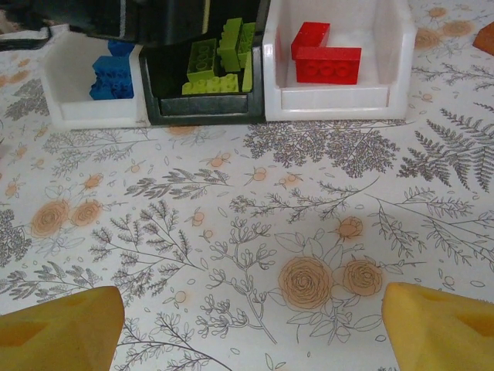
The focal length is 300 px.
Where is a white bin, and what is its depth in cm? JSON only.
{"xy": [378, 26], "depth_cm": 32.1}
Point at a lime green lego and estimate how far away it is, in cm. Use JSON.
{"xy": [203, 63], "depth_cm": 34.9}
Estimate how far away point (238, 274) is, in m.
0.236
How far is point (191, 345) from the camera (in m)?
0.215
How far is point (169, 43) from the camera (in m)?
0.221
